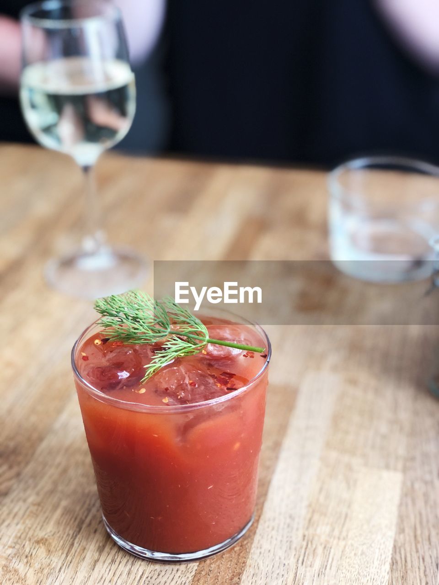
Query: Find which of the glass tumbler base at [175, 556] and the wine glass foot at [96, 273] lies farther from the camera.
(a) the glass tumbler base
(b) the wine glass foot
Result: b
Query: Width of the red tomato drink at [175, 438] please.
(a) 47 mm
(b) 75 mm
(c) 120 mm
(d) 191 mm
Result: b
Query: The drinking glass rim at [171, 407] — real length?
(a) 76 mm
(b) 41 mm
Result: a
